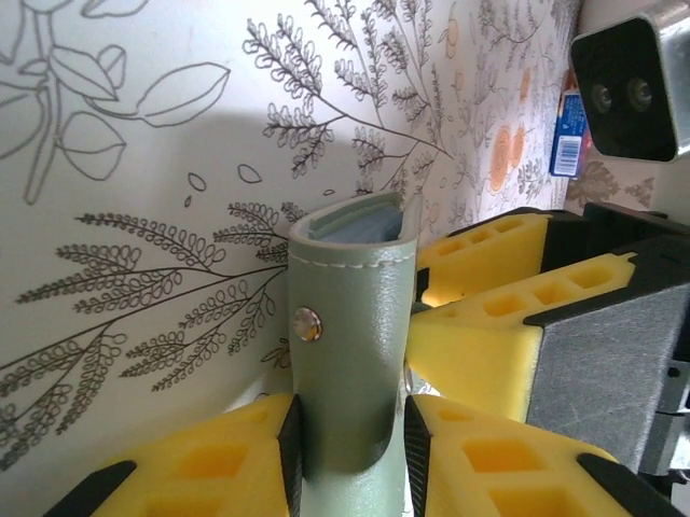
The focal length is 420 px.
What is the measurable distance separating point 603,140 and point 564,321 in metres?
0.080

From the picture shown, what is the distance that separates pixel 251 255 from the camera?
9.4 cm

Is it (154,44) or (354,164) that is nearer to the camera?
(154,44)

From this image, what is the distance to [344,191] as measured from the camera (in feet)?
0.392

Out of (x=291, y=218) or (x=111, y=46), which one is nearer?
(x=111, y=46)

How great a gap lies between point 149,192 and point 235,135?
0.85 inches

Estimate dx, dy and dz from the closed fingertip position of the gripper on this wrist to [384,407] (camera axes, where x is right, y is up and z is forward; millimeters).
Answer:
(6, 4, -7)

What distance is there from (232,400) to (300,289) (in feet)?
0.129

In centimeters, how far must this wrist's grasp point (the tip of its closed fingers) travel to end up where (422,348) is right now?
3.4

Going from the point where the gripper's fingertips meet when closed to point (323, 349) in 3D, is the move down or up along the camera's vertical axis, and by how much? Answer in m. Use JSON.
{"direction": "up", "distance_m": 0.017}

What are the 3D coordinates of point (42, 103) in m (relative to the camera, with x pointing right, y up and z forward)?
(-0.041, 0.021, 0.056)

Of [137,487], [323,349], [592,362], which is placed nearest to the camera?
[137,487]

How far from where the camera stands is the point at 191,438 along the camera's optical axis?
71 millimetres

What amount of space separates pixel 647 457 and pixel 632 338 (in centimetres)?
4.4

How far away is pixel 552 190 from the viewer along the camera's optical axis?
438 millimetres

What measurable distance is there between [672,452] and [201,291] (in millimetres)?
132

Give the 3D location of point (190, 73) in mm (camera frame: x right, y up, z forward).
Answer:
(-28, 32, 73)

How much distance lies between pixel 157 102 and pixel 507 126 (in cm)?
22.3

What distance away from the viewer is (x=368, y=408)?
84mm

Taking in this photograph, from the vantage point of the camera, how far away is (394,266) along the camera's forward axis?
0.248 ft

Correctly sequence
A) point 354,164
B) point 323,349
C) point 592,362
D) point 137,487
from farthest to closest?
point 354,164
point 592,362
point 323,349
point 137,487

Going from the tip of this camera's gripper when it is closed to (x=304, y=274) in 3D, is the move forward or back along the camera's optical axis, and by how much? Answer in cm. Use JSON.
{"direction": "back", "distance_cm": 1.8}

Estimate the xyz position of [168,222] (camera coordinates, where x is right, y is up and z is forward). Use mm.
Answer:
(-32, 7, 75)

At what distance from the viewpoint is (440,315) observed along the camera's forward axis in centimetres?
11.9

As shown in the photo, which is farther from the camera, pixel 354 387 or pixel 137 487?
pixel 354 387

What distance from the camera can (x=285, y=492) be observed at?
0.247 ft

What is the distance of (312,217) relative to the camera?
9.6cm
